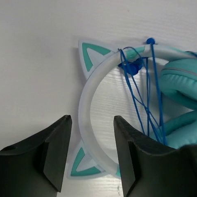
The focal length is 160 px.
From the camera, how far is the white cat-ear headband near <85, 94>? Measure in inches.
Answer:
8.1 inches.
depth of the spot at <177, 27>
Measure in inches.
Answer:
9.5 inches.
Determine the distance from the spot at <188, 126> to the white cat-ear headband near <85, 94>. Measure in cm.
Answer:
12.3 centimetres.
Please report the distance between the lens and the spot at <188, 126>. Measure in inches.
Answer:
6.6 inches.
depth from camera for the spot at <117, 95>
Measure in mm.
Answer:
226 millimetres.
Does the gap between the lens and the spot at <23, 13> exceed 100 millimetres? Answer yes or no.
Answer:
Yes.
